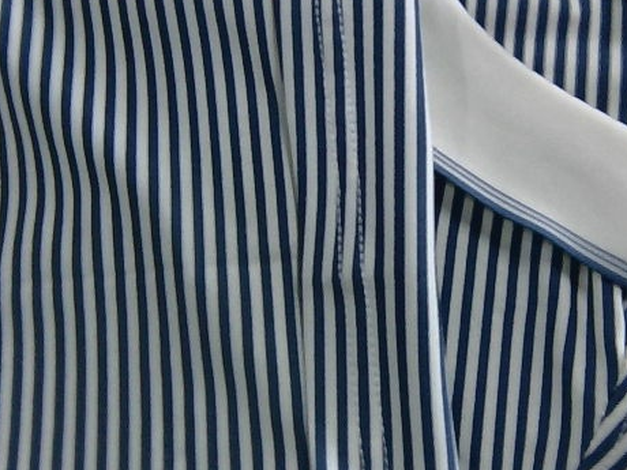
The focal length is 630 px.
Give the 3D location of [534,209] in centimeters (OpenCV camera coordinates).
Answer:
(6.3, -0.7, 17.6)

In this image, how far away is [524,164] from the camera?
7.00 inches

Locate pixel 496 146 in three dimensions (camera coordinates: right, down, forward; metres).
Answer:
(0.054, -0.026, 0.180)

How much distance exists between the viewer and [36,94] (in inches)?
7.75

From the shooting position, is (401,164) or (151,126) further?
(151,126)

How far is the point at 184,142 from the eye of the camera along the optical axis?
19.4cm

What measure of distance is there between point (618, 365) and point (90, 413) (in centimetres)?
14.8

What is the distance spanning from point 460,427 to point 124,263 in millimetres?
108

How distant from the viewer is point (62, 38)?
20.2cm

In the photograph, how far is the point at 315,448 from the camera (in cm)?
17.4

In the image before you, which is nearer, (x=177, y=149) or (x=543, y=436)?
(x=543, y=436)

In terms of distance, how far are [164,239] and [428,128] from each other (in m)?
0.08

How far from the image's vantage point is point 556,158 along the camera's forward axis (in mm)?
176

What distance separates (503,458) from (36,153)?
0.17 m

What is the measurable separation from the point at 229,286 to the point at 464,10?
10.9 cm

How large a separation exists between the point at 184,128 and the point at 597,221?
12.4 centimetres

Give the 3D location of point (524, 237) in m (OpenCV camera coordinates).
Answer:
(0.061, 0.001, 0.179)

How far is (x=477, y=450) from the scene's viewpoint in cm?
17.4

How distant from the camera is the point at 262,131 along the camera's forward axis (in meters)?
0.19

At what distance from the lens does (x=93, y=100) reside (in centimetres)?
19.7
